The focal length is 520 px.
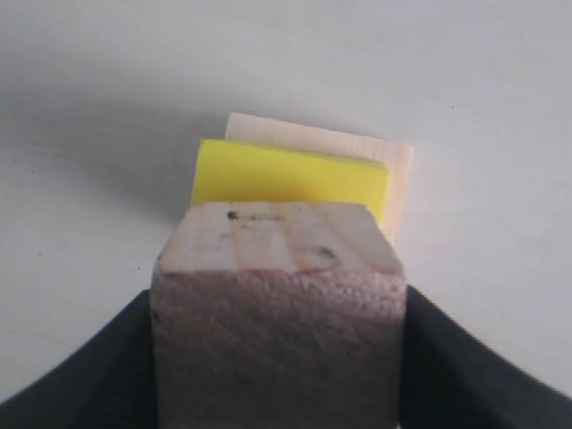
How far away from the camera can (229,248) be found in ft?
0.350

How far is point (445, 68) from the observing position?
27.6 cm

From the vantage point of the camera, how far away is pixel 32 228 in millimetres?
333

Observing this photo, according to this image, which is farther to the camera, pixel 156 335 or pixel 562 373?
pixel 562 373

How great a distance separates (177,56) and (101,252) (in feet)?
0.432

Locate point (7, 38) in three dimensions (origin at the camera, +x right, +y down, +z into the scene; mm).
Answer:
(-173, -110, 315)

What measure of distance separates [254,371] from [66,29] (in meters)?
0.282

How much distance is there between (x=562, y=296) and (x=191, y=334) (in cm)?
25.0

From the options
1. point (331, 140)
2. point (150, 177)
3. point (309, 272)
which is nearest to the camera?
point (309, 272)

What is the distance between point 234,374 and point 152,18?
0.835 feet

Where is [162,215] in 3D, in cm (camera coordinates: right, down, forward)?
(-7.6, 0.1, 31.6)

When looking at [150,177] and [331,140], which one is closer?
[331,140]

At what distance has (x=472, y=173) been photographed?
0.283 metres

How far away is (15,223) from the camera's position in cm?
33.4

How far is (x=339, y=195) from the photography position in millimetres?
156

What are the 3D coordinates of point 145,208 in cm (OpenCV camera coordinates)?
(-8.7, -0.4, 31.7)

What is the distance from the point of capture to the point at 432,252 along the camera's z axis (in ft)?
0.962

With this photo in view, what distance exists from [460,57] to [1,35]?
0.274 metres

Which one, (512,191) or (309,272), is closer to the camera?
(309,272)

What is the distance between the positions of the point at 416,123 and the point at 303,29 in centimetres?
8.1

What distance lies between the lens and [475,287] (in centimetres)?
29.3

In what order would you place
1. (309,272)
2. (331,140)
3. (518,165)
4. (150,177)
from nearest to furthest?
(309,272) → (331,140) → (518,165) → (150,177)

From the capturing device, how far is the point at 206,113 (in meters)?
0.301
